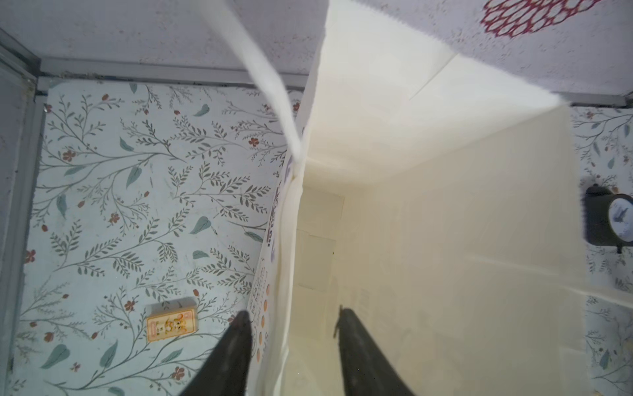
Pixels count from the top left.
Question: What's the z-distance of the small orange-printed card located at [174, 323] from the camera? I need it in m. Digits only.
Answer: 0.299

